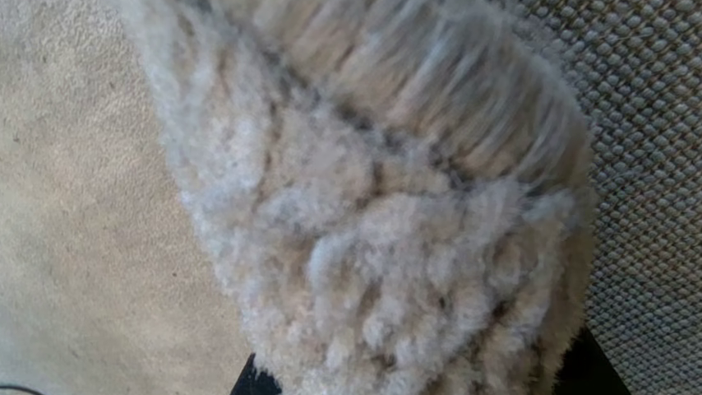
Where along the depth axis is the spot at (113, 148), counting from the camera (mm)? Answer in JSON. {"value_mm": 425}
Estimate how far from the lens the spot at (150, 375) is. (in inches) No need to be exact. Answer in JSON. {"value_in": 24}
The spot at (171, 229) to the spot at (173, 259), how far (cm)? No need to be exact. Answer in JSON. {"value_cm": 4}
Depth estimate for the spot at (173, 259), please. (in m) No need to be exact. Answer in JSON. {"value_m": 0.47}
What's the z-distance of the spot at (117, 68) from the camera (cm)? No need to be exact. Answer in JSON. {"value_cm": 38}
